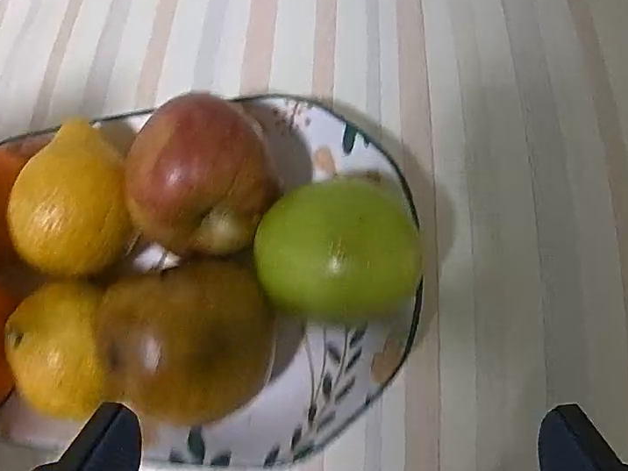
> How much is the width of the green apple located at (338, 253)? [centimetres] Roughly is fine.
6 centimetres
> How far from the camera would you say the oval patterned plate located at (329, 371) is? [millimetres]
216 millimetres
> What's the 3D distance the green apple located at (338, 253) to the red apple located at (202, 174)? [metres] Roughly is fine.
0.06 metres
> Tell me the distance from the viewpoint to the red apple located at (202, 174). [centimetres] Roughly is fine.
19 centimetres
